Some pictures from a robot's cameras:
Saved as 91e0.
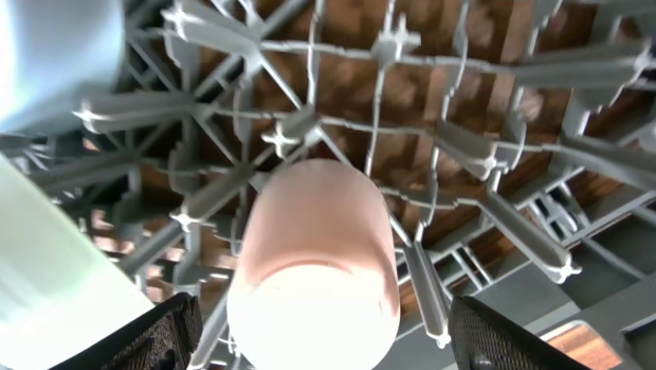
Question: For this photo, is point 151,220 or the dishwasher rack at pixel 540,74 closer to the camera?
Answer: the dishwasher rack at pixel 540,74

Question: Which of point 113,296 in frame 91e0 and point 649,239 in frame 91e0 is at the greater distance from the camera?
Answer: point 649,239 in frame 91e0

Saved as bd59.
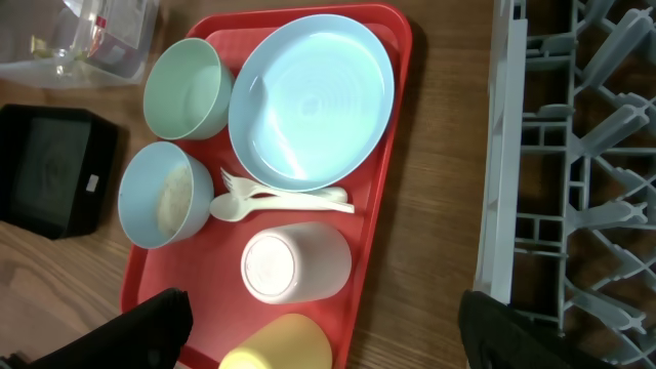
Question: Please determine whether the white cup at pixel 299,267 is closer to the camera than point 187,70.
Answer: yes

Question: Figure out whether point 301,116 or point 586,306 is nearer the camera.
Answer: point 586,306

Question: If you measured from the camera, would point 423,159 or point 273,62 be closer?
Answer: point 423,159

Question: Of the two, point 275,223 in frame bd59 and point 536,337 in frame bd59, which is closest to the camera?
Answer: point 536,337 in frame bd59

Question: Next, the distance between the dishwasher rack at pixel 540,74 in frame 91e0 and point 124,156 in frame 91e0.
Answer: ~9.0 inches

